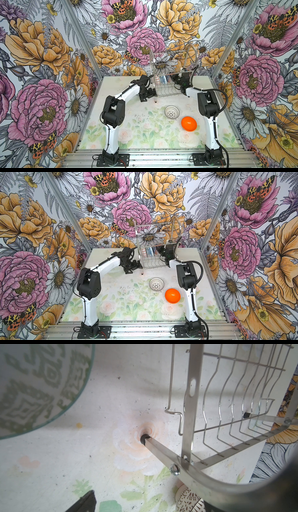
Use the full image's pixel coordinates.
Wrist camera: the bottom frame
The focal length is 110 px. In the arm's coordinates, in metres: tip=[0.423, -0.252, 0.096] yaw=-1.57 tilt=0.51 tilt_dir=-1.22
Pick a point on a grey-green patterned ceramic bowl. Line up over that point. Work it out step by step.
Grey-green patterned ceramic bowl: pixel (30, 386)
Spot straight below the gripper: (122, 455)
Gap right in the image ≈ -0.076 m
Gap up in the image ≈ 0.083 m
Image right, in the arm's axes = (cos(yaw), sin(yaw)) = (cos(-1.57), sin(-1.57)) = (0.001, -1.000)
Image up, in the arm's axes = (-sin(yaw), cos(yaw)) = (1.000, 0.001)
Move = gap right * image right + gap up * image up = -0.076 * (0.001, -1.000) + 0.083 * (1.000, 0.001) = (0.083, 0.076) m
Target = tip + move = (0.423, -0.252) + (0.083, 0.076) = (0.506, -0.176) m
Distance to move = sqrt(0.083^2 + 0.076^2) = 0.113 m
Already lined up (within 0.02 m)? 0.113 >= 0.02, so no
